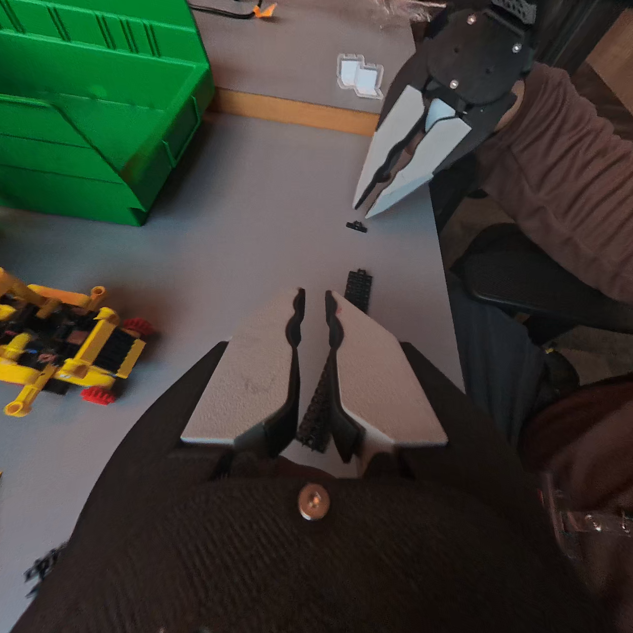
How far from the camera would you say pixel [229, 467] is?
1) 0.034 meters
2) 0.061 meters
2)
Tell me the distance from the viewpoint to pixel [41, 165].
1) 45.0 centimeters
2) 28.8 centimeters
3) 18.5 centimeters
3)
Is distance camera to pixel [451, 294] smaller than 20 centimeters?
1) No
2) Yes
1)
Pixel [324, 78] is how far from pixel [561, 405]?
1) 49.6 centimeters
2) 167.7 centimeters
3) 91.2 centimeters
1)
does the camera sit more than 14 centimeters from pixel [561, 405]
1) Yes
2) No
1)
